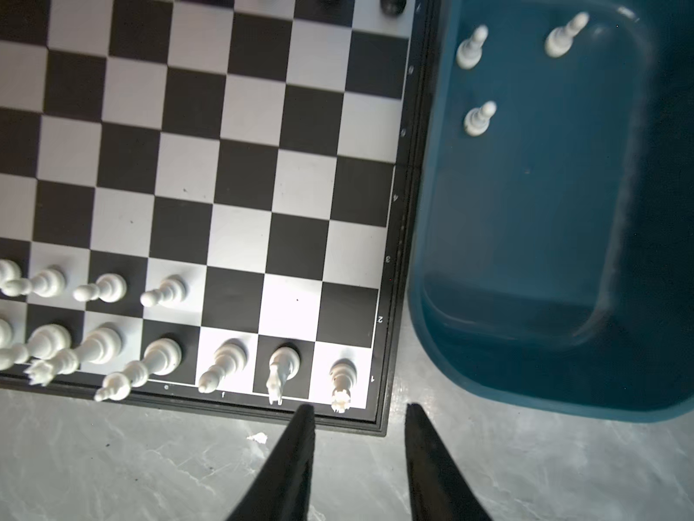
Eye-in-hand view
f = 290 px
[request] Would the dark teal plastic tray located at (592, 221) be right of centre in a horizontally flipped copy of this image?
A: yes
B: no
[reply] B
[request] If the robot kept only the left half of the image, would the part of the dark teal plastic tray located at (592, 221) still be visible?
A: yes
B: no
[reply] B
